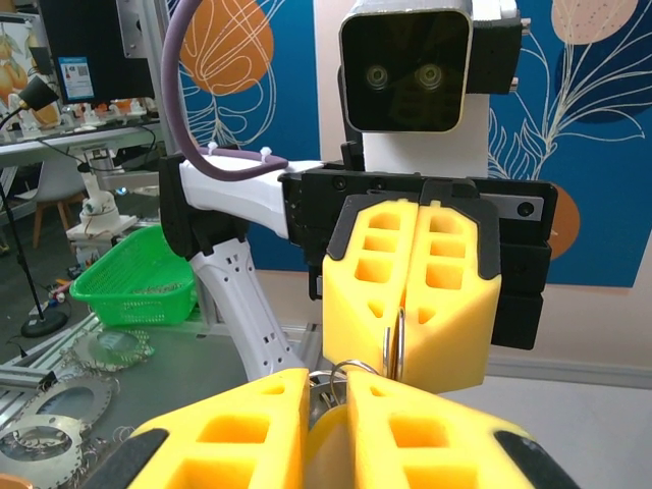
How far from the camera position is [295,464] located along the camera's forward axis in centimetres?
6.9

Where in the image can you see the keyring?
(400, 344)

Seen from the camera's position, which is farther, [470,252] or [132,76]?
[132,76]

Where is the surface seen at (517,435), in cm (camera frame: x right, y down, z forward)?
(3.0, 3.0, 6.3)

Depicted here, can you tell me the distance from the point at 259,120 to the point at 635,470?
74.1cm

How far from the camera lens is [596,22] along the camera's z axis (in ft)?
1.754

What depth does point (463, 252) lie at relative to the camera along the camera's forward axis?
0.395ft

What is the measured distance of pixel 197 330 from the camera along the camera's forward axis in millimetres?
831

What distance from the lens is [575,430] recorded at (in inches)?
22.85

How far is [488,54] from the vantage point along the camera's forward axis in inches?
5.12

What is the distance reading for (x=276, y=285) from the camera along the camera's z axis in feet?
2.652

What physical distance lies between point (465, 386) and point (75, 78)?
2.653ft

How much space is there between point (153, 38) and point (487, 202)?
661 millimetres

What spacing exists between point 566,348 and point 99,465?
0.814 metres

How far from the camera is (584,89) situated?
56.9 centimetres

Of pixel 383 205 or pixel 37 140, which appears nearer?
pixel 383 205

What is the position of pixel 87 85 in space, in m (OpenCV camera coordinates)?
(-0.418, -0.282, 0.700)

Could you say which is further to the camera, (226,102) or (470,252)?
(226,102)
